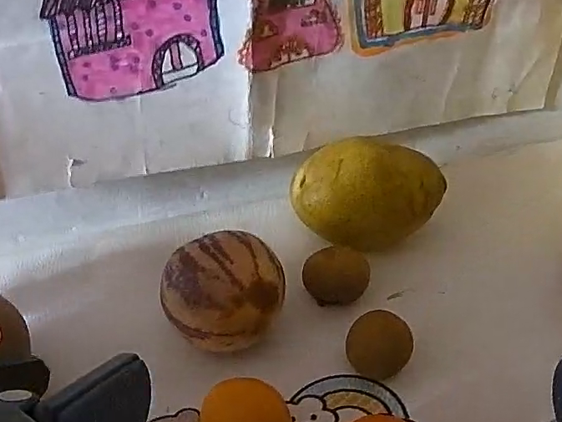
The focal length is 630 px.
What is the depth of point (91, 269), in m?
0.287
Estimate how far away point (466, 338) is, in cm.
26.9
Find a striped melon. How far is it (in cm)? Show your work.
Location: (220, 292)
Edges: (180, 331), (266, 245)
Size in pixels = sqrt((266 - 180)^2 + (331 - 245)^2) = 122 px
Physical size ≈ 4.8 cm
Depth = focal length * physical size / size in pixels = 630 * 4.8 / 122 = 24.8 cm
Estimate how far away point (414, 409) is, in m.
0.240
